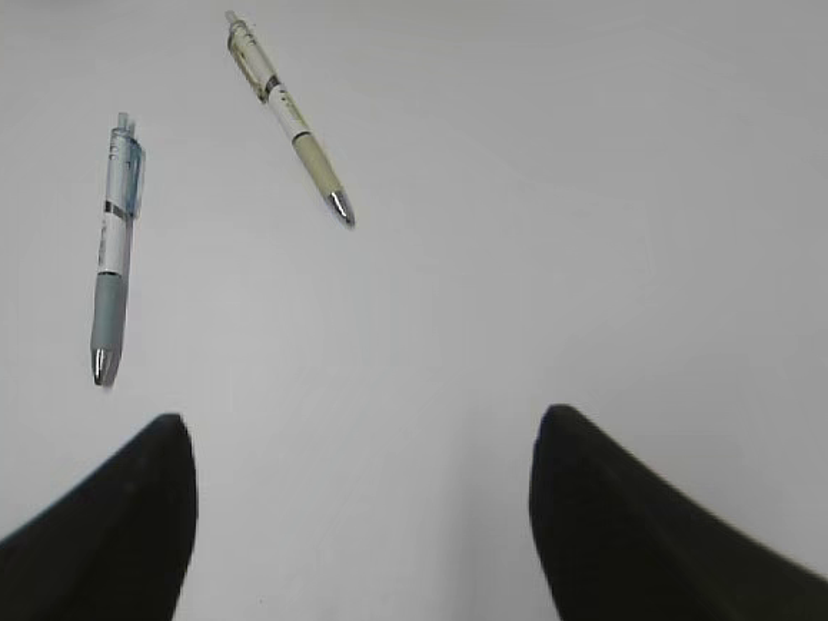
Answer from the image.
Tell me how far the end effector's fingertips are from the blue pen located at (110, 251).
26.2 cm

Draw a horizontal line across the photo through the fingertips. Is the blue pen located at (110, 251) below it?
no

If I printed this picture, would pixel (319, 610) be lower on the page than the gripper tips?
yes

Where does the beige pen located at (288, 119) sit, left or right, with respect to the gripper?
left

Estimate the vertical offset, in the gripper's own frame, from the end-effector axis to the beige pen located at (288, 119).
up by 1.5 cm

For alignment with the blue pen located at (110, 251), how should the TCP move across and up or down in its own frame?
left by 12.0 cm; down by 4.0 cm

